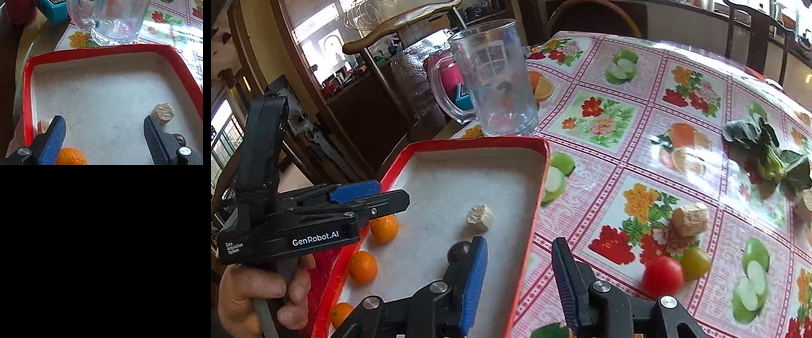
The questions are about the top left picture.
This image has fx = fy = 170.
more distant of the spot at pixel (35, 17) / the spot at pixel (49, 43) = the spot at pixel (35, 17)
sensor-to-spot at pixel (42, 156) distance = 7 cm
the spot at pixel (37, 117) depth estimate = 17 cm
